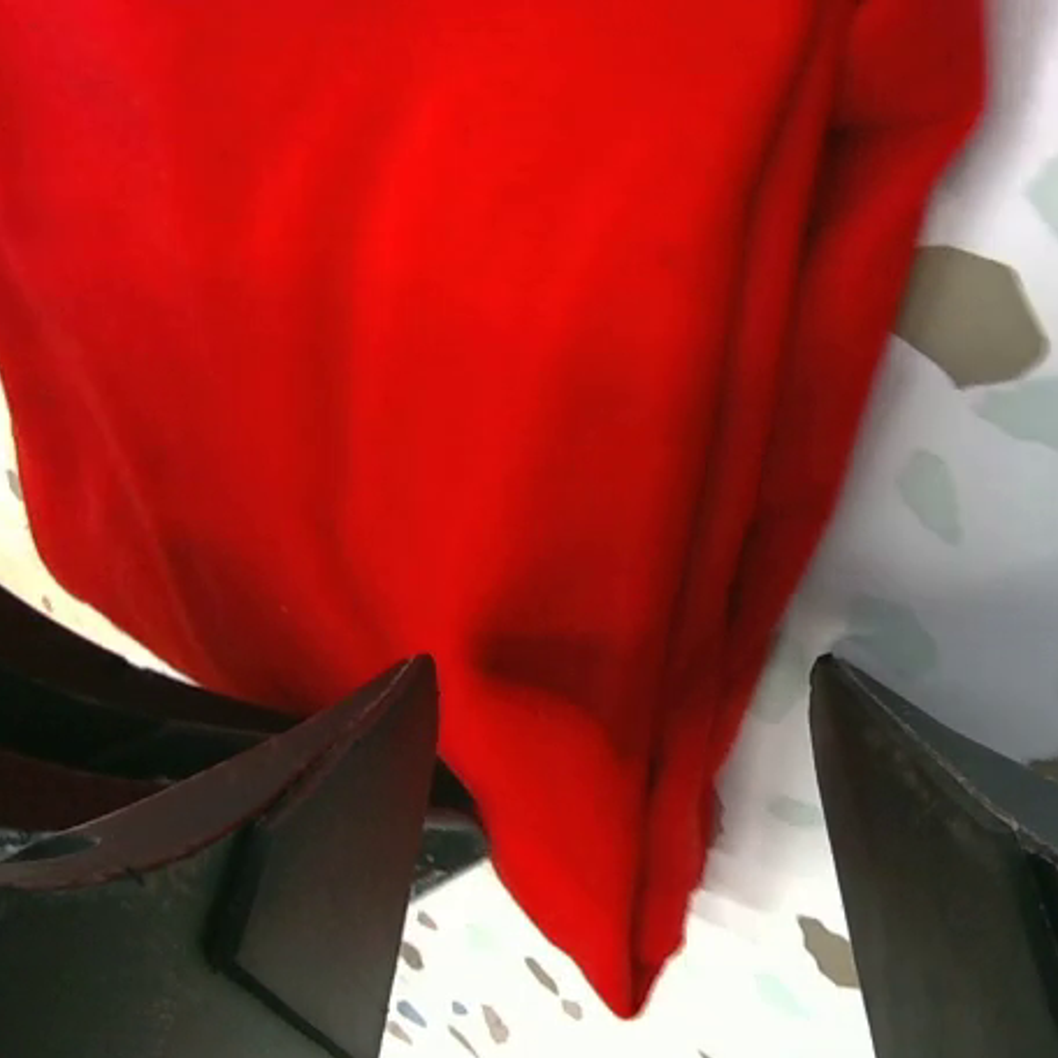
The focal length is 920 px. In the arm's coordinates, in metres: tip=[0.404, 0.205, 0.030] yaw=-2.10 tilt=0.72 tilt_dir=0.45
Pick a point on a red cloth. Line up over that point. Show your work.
Red cloth: at (444, 325)
Going straight down, the gripper lands at: (622, 681)
Error right in the image: about -0.034 m
Error up in the image: about 0.053 m
Image right, in the arm's axes = (cos(yaw), sin(yaw)) = (cos(-2.10), sin(-2.10)) = (-0.505, -0.863)
Image up, in the arm's axes = (-sin(yaw), cos(yaw)) = (0.863, -0.505)
Move = error right * image right + error up * image up = -0.034 * (-0.505, -0.863) + 0.053 * (0.863, -0.505) = (0.063, 0.003) m
New position = tip + move = (0.404, 0.205) + (0.063, 0.003) = (0.467, 0.208) m
Distance to move = sqrt(0.063^2 + 0.003^2) = 0.063 m
Lined up to begin with (within 0.02 m)? 0.063 >= 0.02, so no
